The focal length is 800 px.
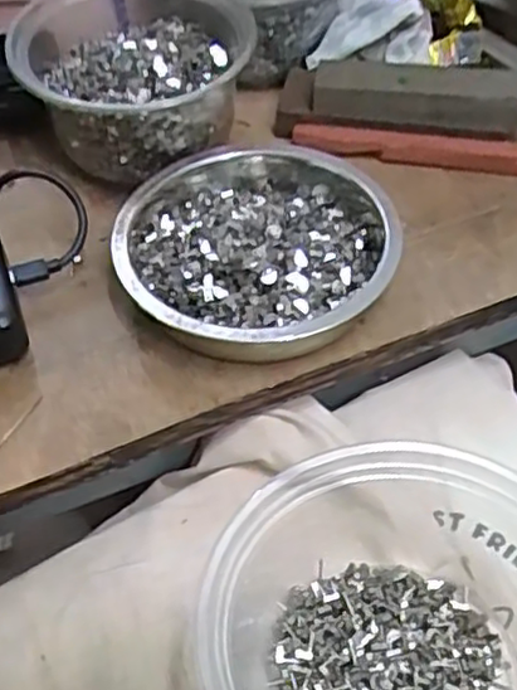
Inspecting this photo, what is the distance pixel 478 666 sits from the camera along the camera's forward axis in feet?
0.922

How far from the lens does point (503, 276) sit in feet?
1.226

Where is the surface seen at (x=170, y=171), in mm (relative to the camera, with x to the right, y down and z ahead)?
(-43, -80, 398)

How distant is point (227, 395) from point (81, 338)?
0.075 m

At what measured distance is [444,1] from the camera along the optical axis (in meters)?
0.442

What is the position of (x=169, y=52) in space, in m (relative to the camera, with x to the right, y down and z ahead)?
(-0.043, -0.137, 0.409)

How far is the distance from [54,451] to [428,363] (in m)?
0.187

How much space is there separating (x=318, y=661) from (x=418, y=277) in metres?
0.183

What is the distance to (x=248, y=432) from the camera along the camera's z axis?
35.0 cm

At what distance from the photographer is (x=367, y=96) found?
42.7cm

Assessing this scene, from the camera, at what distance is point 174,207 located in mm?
401

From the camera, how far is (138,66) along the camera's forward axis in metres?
0.399

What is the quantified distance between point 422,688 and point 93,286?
232 mm

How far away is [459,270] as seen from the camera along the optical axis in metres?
0.379

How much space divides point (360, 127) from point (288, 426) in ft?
0.570

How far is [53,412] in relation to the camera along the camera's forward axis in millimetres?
333

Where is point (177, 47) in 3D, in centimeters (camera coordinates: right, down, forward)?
(-4.1, -14.6, 42.8)
